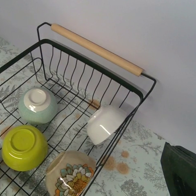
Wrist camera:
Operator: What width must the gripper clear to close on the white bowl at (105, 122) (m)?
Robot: Roughly 0.062 m.
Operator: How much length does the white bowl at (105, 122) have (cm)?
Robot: Roughly 9.7 cm.
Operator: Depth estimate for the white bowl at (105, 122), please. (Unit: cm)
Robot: Roughly 39.1 cm.
